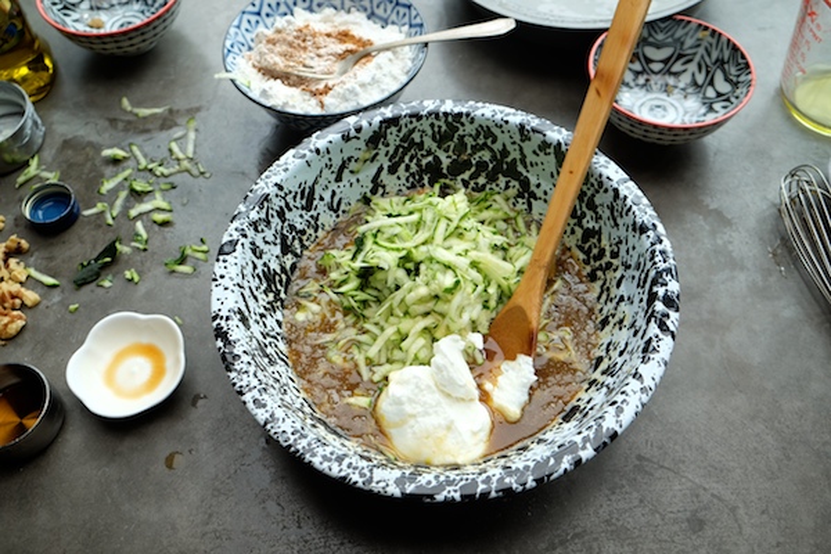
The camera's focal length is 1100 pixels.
Give me the depth of the small white dish at (128,364).
A) 69 cm
B) 121 cm
-> A
In the real world, how wide is the small white dish at (128,364)?
A) 5 cm
B) 8 cm
-> B
